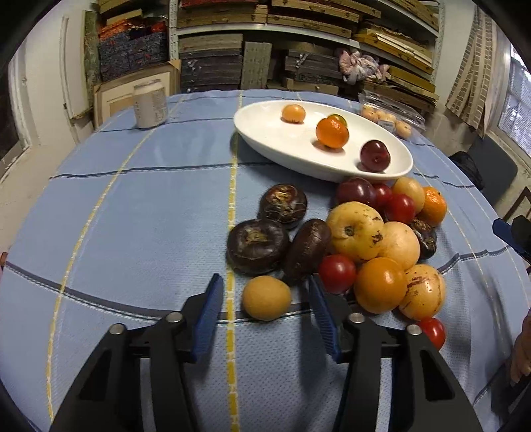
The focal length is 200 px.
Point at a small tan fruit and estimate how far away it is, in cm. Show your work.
Position in the image: (266, 298)
Edge pixels: (241, 298), (291, 298)
Size in pixels = 291 − 241 = 50 px
Actual size ≈ 2.9 cm
Distance = focal length × actual size ÷ size in pixels = 200 × 2.9 ÷ 50 = 11.6 cm
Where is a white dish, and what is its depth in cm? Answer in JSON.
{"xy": [265, 133], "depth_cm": 27.4}
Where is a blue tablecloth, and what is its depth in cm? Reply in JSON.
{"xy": [133, 216], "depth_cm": 16.6}
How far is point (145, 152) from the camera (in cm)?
24.4
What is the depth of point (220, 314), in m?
0.12
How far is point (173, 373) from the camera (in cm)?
4.7
